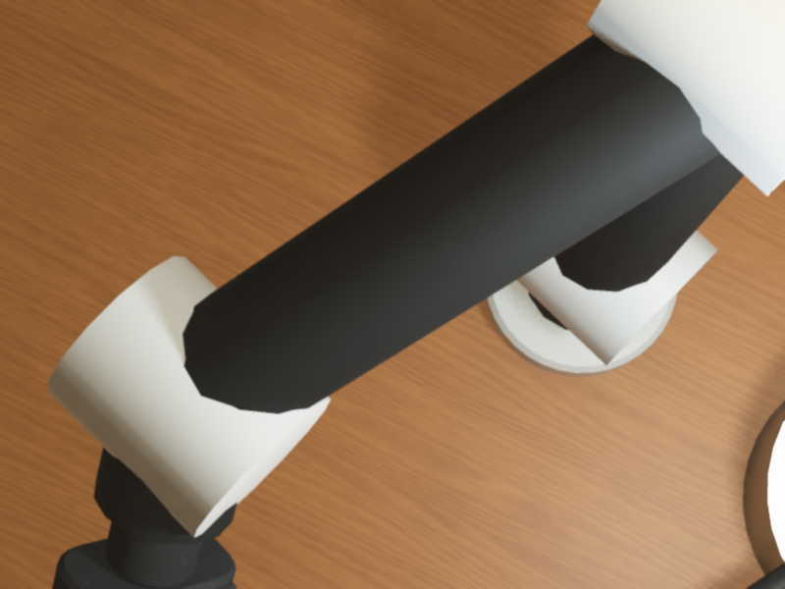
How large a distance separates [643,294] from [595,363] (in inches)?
6.70

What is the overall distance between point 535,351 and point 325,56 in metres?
0.266

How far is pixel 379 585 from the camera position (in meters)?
1.384

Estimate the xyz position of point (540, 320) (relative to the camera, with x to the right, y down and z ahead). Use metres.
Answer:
(0.102, 0.018, 1.374)

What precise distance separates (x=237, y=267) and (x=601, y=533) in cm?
31.7

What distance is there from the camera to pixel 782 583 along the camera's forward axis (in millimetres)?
1267

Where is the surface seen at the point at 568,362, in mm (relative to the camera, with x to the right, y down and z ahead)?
(121, 47, 1370)

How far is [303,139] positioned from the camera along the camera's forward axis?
56.27 inches

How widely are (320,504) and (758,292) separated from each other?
0.344 m

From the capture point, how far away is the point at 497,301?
137.6 cm

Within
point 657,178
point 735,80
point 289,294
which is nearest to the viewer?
point 735,80

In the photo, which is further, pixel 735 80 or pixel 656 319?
pixel 656 319

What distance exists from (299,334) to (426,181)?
0.340 ft

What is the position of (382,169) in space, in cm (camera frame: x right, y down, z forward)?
(-0.7, -9.0, 142.6)

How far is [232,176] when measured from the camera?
1426 mm

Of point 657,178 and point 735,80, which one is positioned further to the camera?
point 657,178

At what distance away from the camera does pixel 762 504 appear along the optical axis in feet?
4.262

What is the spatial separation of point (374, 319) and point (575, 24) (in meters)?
0.534

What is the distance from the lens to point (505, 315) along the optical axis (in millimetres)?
1375

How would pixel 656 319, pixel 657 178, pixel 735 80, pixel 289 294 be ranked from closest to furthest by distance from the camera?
pixel 735 80
pixel 657 178
pixel 289 294
pixel 656 319

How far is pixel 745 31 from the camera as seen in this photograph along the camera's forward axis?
84.4 cm

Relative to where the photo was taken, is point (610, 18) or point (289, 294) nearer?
point (610, 18)

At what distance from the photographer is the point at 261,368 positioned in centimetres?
99.8
